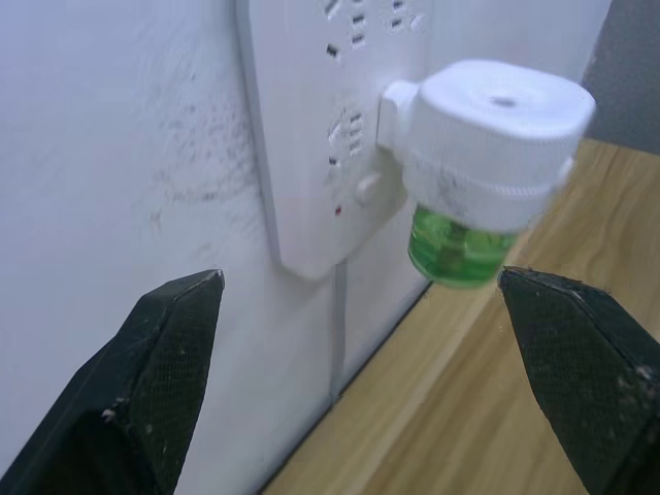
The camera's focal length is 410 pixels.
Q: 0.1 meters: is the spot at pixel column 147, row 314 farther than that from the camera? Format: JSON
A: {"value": false}
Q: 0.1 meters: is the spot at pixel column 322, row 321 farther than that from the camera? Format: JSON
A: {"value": true}
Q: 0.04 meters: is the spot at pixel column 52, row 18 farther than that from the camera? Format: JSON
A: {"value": true}
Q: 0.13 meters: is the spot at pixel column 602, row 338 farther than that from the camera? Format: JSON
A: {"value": false}
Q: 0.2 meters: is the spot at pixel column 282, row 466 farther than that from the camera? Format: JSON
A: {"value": true}
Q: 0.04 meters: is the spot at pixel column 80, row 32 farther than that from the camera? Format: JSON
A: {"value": true}
